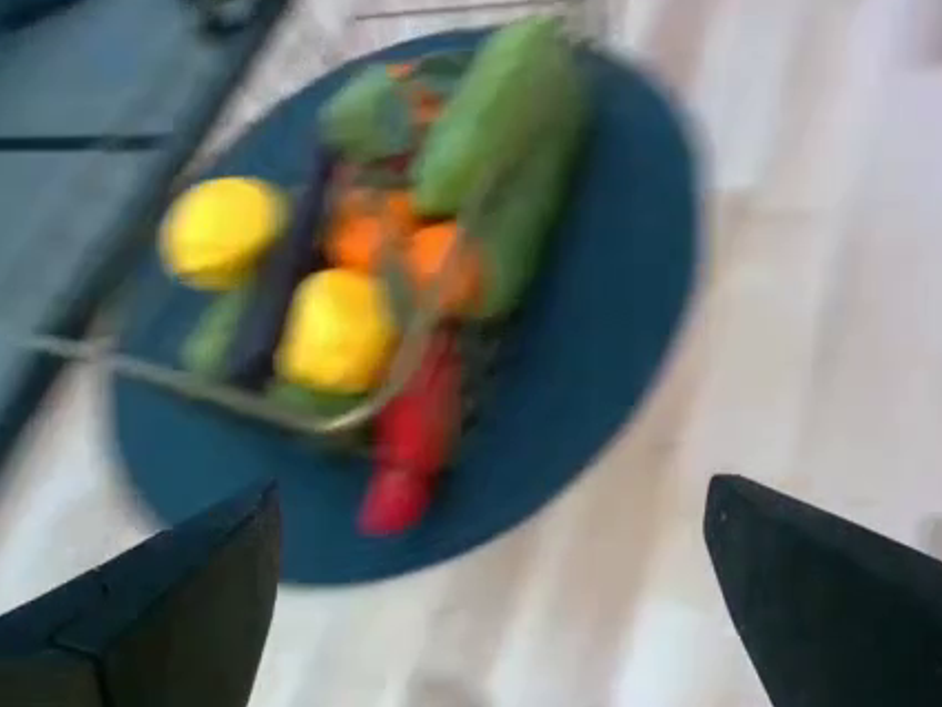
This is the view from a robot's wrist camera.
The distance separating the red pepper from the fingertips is 21.0 centimeters.
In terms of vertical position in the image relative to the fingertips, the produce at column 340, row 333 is further up.
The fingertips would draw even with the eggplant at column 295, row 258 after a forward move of 27.3 centimeters.
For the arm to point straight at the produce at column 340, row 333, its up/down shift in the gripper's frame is 2.9 centimeters down.
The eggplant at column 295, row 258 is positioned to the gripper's left.
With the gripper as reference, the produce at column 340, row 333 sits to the left.
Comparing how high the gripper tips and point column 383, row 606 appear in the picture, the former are higher.
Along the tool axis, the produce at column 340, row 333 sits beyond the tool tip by 20.3 centimeters.
